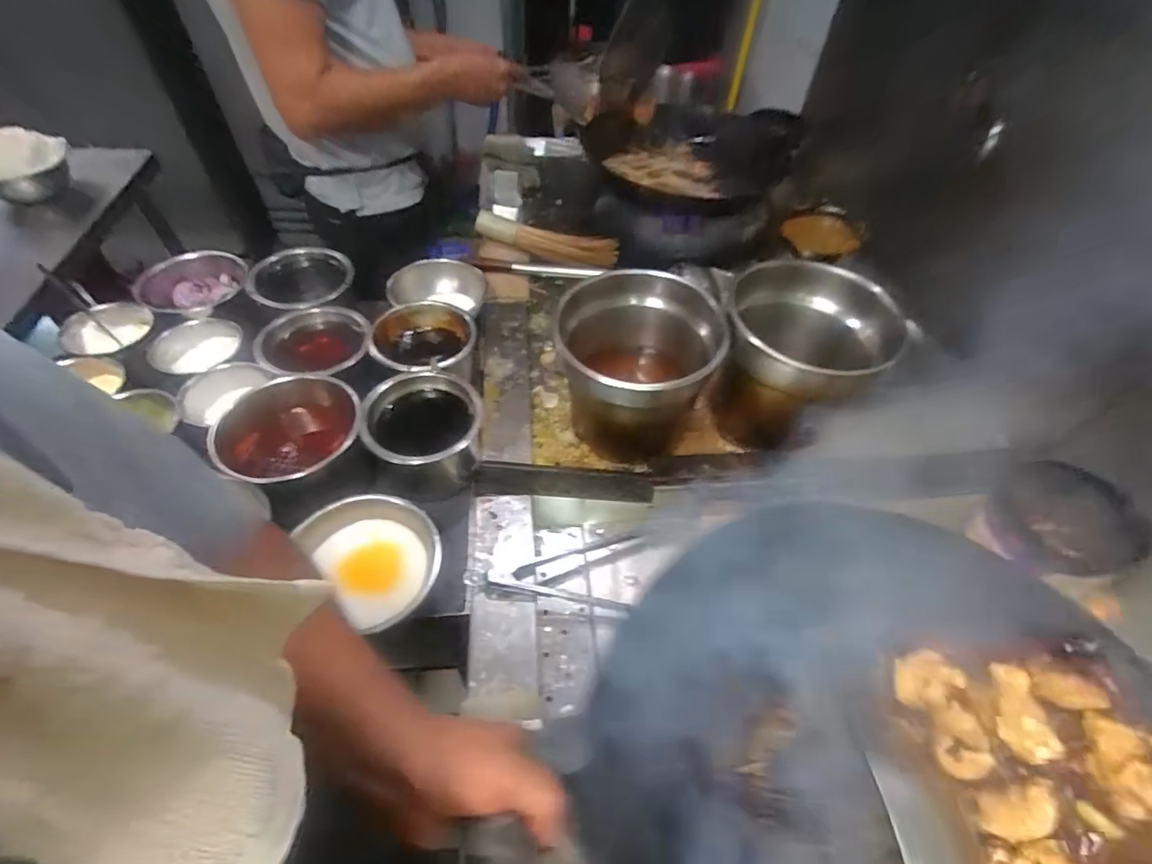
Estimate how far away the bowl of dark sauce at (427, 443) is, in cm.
71.8
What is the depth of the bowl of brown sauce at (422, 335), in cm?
80.5
